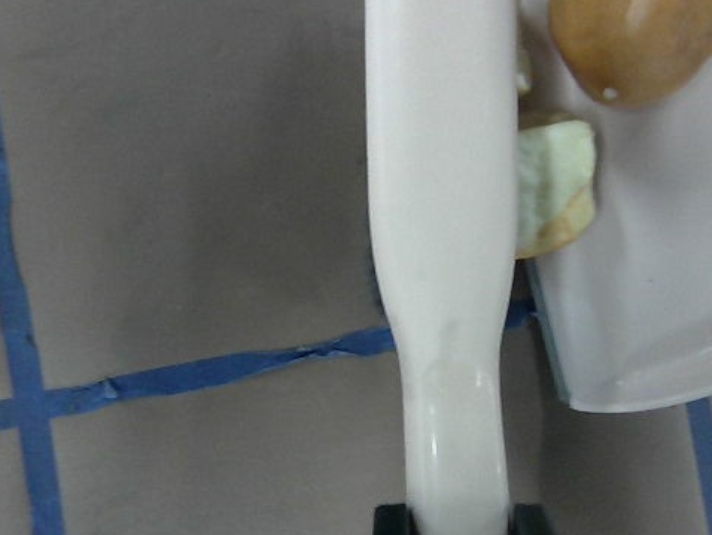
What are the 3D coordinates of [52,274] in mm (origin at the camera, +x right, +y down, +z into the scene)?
(-103, 3, 243)

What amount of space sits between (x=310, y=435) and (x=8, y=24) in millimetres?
176

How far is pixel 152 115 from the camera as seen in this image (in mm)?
250

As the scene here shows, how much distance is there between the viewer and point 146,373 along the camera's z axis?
0.242m

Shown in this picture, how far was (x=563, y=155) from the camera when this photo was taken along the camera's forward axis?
0.709ft

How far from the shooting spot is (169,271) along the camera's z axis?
0.808 ft

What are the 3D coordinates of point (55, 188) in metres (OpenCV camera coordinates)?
(-0.102, -0.027, 0.246)

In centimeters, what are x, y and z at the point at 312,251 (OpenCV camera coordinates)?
(-1.6, -0.6, 25.1)

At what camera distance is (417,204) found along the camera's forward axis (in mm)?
167

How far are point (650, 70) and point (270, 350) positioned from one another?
15.7 centimetres

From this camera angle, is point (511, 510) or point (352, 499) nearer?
point (511, 510)

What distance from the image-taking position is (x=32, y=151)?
247 millimetres

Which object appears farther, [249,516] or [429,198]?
[249,516]

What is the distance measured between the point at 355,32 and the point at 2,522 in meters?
0.208

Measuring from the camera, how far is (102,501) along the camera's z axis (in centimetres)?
23.6

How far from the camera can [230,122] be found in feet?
0.825

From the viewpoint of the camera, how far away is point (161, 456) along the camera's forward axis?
0.784ft

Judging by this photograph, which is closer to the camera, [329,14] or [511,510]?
[511,510]

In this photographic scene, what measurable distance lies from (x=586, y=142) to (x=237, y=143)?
120mm

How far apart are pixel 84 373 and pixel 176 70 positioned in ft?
0.359

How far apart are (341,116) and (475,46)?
0.302 ft
